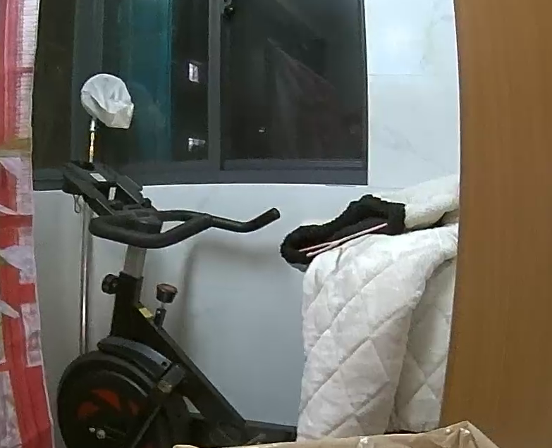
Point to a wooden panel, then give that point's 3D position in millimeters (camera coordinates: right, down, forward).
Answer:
[545,175], at (359, -80, 642)

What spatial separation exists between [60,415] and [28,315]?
1.735ft

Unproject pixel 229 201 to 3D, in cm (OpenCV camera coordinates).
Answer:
(-12.9, -6.5, 147.8)

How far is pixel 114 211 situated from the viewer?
3.910ft

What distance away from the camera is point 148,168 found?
1.712m

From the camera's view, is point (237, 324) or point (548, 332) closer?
point (548, 332)

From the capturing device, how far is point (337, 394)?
88.0cm

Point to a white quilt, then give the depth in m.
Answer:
[369,330], 0.866 m

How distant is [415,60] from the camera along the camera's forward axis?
126.9 cm

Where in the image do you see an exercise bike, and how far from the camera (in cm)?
(137, 365), 124.8 cm

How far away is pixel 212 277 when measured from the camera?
4.966 ft

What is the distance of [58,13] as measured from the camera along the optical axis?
1685 mm

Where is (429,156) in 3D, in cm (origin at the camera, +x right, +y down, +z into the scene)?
(37.7, -17.8, 126.2)

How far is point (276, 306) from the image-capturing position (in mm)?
1429

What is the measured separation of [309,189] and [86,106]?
84.0cm

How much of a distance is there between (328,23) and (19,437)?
1.398 m

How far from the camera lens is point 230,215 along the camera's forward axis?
146.6 cm

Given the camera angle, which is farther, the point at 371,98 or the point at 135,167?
the point at 135,167

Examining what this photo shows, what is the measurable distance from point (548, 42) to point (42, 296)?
1455mm
